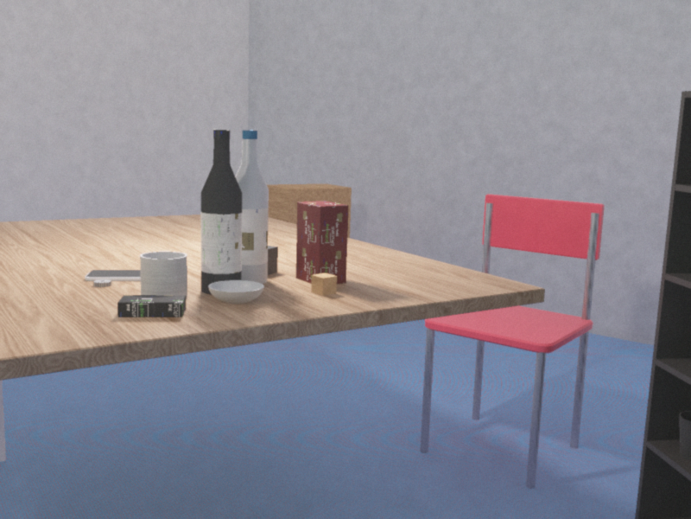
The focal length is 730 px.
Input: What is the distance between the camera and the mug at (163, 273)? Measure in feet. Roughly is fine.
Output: 4 feet
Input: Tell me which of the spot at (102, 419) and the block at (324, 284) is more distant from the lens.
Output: The spot at (102, 419)
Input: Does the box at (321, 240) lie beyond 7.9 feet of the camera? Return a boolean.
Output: False
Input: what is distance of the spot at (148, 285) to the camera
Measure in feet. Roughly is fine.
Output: 4 feet
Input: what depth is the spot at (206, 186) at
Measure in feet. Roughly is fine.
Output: 4 feet
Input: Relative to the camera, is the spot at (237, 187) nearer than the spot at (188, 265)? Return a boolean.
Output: True
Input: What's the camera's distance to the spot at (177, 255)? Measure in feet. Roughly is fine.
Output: 4 feet
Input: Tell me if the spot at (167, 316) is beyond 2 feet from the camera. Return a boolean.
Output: True
